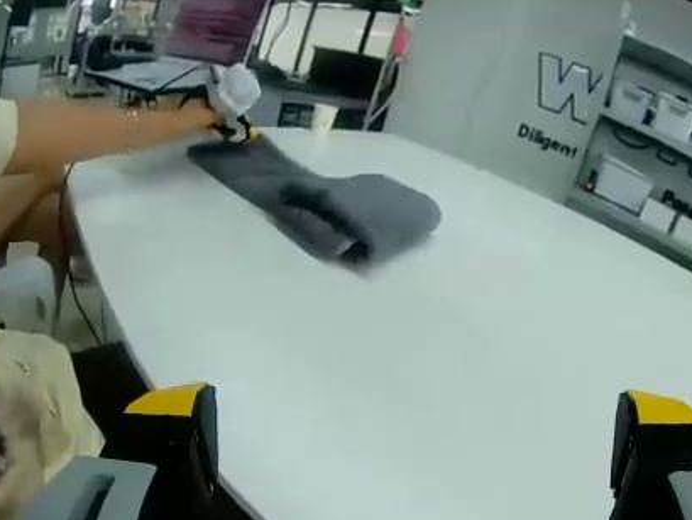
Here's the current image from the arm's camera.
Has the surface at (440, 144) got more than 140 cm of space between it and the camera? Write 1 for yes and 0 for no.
1
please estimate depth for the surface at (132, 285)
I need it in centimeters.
27.5 cm, roughly.
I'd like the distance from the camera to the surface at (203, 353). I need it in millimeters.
About 239 mm from the camera.
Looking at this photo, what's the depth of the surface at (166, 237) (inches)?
That's 13.9 in.
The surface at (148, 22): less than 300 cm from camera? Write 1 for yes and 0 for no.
0
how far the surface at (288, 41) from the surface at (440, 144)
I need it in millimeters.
I'd say 2755 mm.
